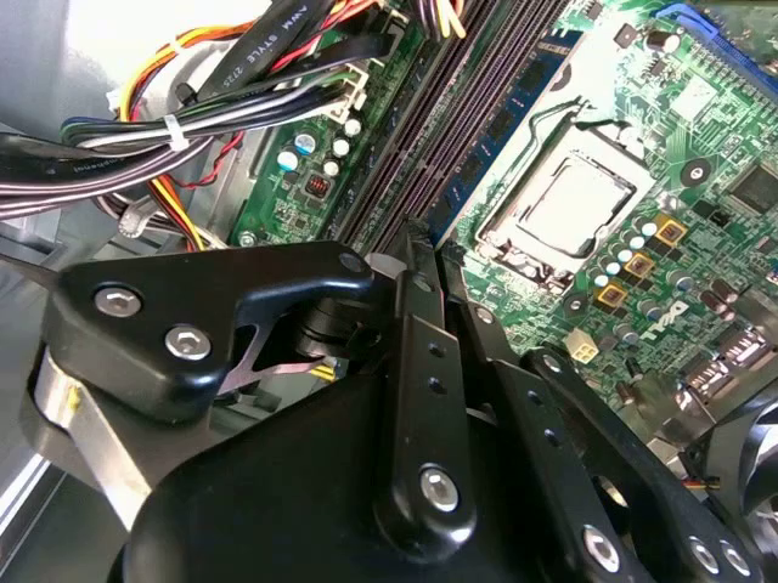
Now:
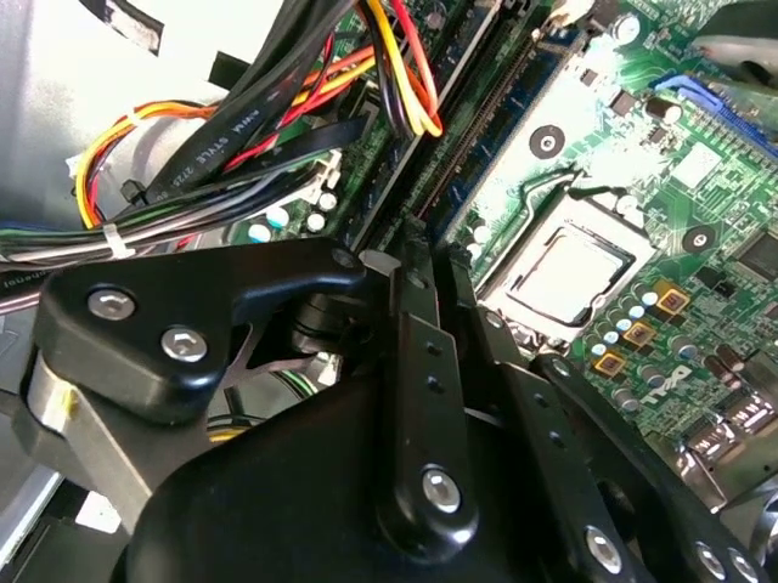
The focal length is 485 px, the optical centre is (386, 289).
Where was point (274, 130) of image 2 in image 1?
[316, 32]
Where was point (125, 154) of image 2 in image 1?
[161, 89]
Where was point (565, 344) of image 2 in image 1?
[570, 276]
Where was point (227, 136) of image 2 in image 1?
[277, 33]
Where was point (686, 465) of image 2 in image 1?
[683, 401]
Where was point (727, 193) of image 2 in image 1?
[722, 126]
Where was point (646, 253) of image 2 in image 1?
[646, 184]
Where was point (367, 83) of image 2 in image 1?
[392, 12]
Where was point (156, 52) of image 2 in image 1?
out of view
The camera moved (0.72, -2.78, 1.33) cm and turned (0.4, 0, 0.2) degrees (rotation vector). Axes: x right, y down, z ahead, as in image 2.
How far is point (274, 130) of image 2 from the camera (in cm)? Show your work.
Same point in image 1: (316, 32)
Lens distortion: small
With the camera's turn undone = (316, 32) rotated by (-0.4, 0, -0.2) degrees = (315, 37)
Parallax in y = 37 − 130 = -93 px
Pixels from centre = 37 − 289 = -252 px
Depth = (focal length × move down − pixels from centre × move ahead) ÷ parallax = (485 × (-2.78) − (-252) × 1.33) ÷ (-93) = (-1348.3 − (-335.16)) ÷ (-93) = -1013.14 ÷ (-93) = 10.9 cm
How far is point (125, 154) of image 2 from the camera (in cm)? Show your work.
Same point in image 1: (161, 89)
Lens distortion: small
With the camera's turn undone = (161, 89) rotated by (-0.4, 0, -0.2) degrees = (161, 94)
Parallax in y = 94 − 154 = -60 px
Pixels from centre = 94 − 289 = -195 px
Depth = (focal length × move down − pixels from centre × move ahead) ÷ parallax = (485 × (-2.78) − (-195) × 1.33) ÷ (-60) = (-1348.3 − (-259.35)) ÷ (-60) = -1088.95 ÷ (-60) = 18.1 cm
